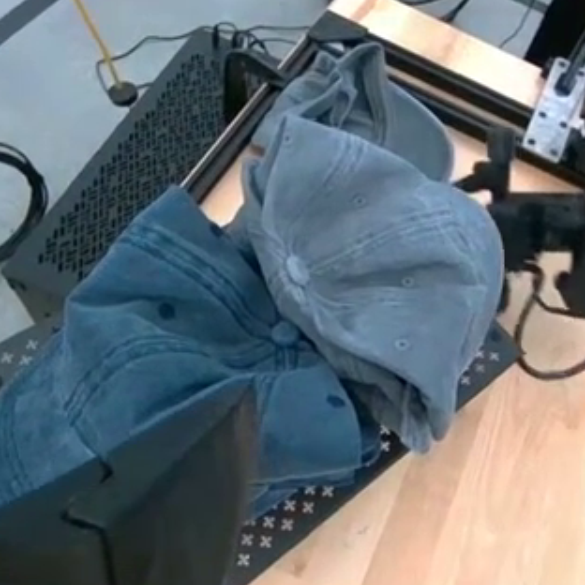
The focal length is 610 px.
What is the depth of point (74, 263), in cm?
86.3
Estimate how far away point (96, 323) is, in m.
0.300
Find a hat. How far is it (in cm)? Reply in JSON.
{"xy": [375, 242], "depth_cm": 34.6}
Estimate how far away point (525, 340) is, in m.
0.631
